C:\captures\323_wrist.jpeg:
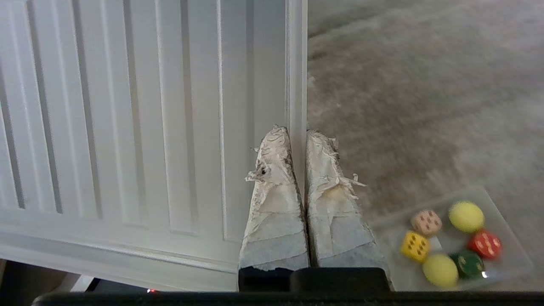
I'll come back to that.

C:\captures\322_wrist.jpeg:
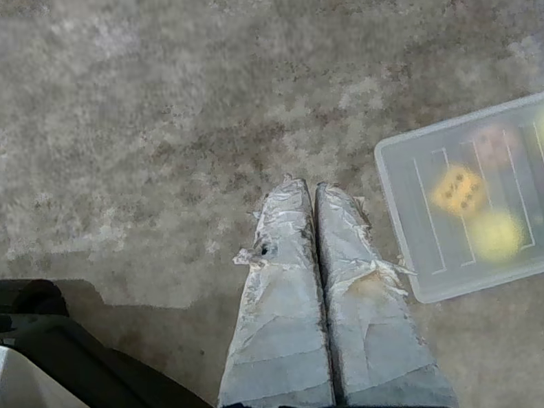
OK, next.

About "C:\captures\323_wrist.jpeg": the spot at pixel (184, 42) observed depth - 0.184 m
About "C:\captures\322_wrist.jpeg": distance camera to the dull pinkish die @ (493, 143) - 0.492 m
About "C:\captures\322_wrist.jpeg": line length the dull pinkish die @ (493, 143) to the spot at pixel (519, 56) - 0.136 m
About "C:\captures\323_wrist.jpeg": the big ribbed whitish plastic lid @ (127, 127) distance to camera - 0.208 m
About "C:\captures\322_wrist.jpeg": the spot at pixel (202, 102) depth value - 0.567 m
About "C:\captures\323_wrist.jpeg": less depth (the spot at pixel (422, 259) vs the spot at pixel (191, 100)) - The spot at pixel (191, 100)
